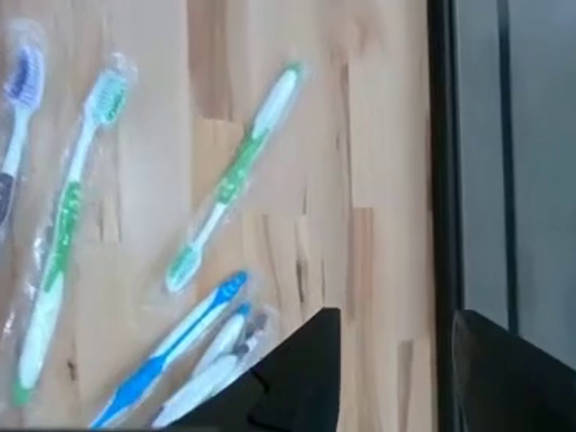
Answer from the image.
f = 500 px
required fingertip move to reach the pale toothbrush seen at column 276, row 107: left 0.063 m, up 0.020 m and forward 0.269 m
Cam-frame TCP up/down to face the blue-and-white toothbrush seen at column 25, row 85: up
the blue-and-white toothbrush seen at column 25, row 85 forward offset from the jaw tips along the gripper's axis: 0.168 m
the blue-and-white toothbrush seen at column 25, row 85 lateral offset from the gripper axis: left 0.176 m
